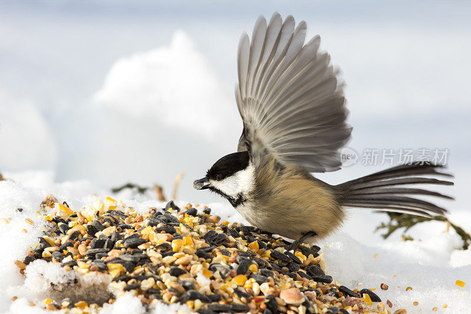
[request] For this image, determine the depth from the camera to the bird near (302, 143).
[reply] 32.2 cm
